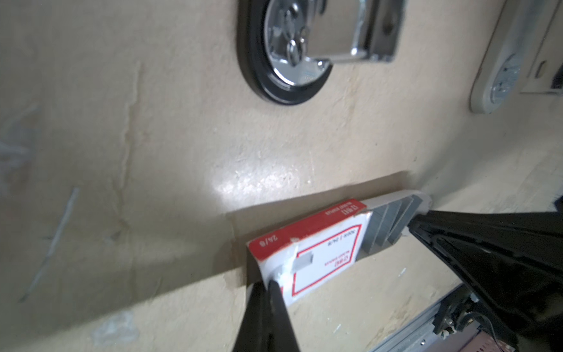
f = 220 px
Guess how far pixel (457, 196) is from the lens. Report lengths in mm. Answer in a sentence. Pixel (457, 196) sits about 214 mm away.
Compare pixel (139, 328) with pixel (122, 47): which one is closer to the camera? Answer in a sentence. I'd say pixel (122, 47).
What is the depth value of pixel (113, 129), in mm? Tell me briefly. Roughly 59 mm from the viewpoint.
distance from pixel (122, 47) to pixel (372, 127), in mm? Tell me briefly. Close to 110 mm.
